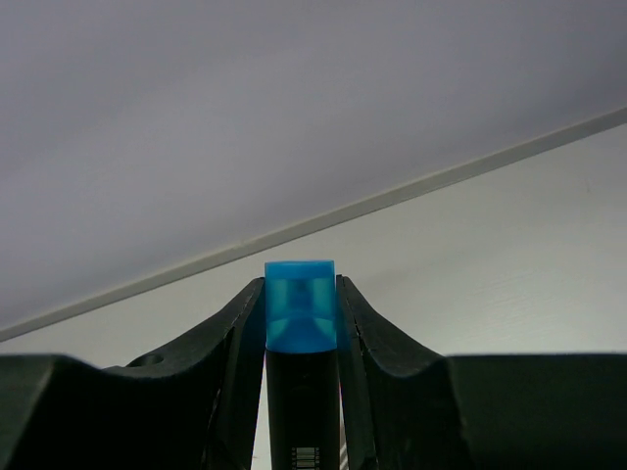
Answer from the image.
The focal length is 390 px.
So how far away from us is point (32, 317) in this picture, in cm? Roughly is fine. 65 cm
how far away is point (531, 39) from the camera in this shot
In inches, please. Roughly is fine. 15 in
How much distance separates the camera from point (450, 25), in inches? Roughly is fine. 14 in
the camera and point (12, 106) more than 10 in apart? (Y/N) Y
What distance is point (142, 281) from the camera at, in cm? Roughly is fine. 58 cm
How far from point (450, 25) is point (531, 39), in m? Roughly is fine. 0.09 m
